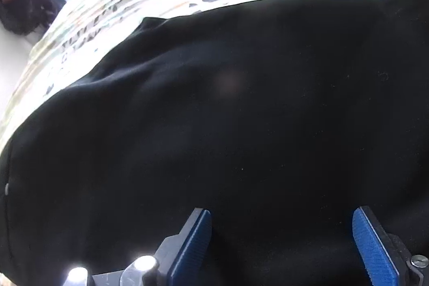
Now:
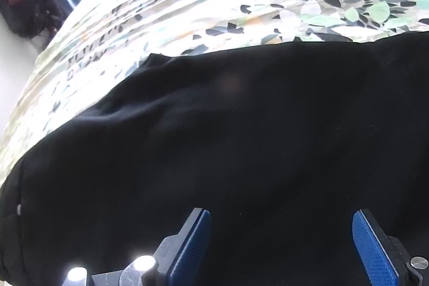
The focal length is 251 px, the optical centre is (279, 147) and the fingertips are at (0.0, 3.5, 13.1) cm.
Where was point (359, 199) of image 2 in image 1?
[370, 154]
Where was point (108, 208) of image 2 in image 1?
[94, 175]
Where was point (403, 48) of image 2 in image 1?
out of view
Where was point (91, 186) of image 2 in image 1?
[77, 154]
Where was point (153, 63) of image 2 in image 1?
[147, 27]
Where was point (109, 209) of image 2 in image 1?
[96, 176]
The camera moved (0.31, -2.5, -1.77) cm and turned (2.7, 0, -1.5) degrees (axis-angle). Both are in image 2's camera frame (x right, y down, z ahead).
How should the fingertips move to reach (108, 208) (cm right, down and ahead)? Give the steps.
Match in image 1: (94, 175)
Lens distortion: too large to triangulate
Depth by eye ~ 15.6 cm
Right of the camera ~ -13.2 cm
Down from the camera ~ 4.8 cm
From the fingertips = (right, down, depth) - fingertips = (-13.2, 4.8, 15.6) - (0.0, 3.5, 13.1) = (-13.2, 1.3, 2.5) cm
Would closing now pinch that exact spot? no
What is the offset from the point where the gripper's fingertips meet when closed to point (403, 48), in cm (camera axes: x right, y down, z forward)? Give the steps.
Match in image 1: out of view, so can't triangulate
Depth by eye ~ 18.2 cm
Right of the camera ~ 10.5 cm
Down from the camera ~ -8.4 cm
From the fingertips = (right, down, depth) - fingertips = (10.5, -8.4, 18.2) - (0.0, 3.5, 13.1) = (10.5, -11.9, 5.1) cm
Would closing now pinch that exact spot? no
